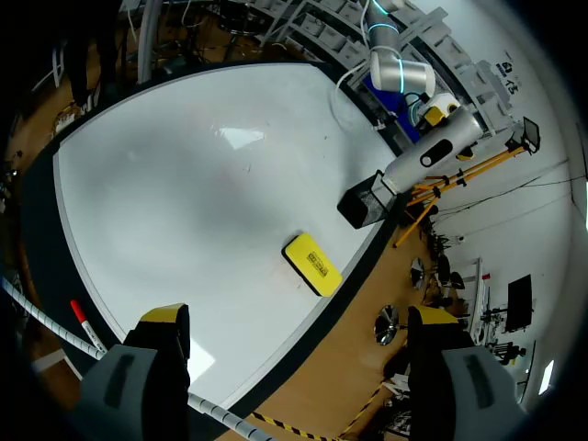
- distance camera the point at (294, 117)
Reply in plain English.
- The point at (294, 117) is at a depth of 0.422 m.
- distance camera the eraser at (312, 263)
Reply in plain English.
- The eraser at (312, 263) is at a depth of 0.303 m.
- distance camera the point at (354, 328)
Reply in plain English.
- The point at (354, 328) is at a depth of 1.273 m.
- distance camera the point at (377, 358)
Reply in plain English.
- The point at (377, 358) is at a depth of 1.293 m.
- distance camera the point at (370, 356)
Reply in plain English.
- The point at (370, 356) is at a depth of 1.269 m.
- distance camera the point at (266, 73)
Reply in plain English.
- The point at (266, 73) is at a depth of 0.429 m.
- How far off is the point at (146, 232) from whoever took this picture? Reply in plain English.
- The photo places the point at (146, 232) at a depth of 0.213 m.
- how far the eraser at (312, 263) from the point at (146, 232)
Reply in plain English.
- As the crow flies, the eraser at (312, 263) to the point at (146, 232) is 0.260 m.
